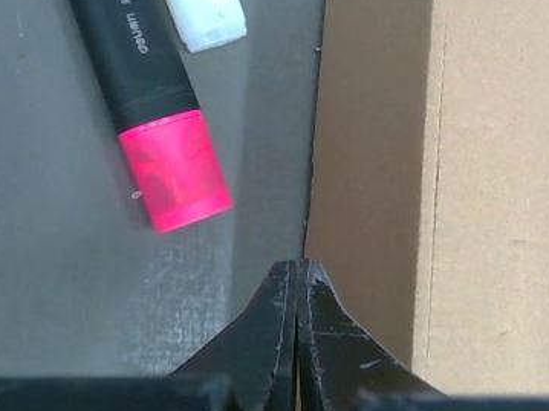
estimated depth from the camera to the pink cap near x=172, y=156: 7.0 in
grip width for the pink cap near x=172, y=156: 1.0 in
